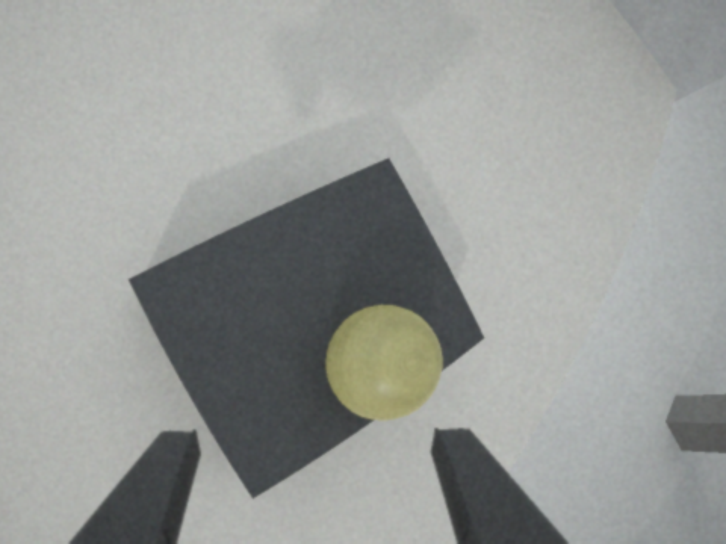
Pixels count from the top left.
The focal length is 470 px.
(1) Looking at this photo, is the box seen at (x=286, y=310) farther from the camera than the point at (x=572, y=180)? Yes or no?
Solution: no
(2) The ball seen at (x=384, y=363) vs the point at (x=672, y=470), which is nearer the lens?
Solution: the ball seen at (x=384, y=363)
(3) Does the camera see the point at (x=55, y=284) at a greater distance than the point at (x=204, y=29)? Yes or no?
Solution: no
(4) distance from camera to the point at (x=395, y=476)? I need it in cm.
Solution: 23.4 cm
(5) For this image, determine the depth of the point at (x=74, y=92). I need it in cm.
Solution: 20.0 cm
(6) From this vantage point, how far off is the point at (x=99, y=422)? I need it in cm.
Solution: 18.0 cm
